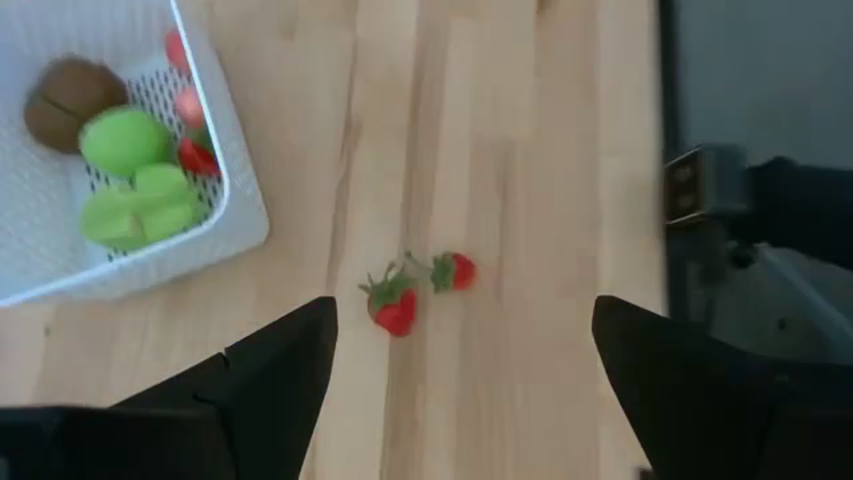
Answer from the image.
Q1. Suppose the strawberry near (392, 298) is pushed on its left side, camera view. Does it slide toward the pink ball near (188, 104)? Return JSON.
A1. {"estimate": "no"}

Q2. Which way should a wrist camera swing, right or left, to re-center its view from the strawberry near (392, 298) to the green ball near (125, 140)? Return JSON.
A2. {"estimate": "left"}

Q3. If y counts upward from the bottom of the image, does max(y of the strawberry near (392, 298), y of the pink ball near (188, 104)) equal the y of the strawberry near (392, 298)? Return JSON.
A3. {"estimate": "no"}

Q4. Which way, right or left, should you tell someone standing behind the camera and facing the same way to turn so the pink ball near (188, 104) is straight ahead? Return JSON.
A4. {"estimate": "left"}

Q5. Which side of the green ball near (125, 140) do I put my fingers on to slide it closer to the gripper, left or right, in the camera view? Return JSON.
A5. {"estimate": "left"}

